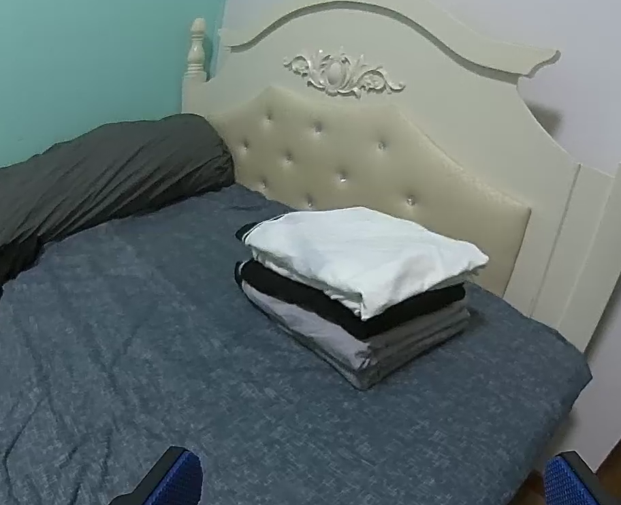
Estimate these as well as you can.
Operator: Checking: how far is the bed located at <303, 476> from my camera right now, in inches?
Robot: 18.0 in
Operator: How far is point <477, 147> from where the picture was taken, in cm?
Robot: 77.7 cm
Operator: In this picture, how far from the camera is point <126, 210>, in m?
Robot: 1.131 m
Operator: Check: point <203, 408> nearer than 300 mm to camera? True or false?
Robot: false
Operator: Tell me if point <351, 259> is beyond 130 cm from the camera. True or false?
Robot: false
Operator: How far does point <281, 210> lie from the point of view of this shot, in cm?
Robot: 119.2 cm
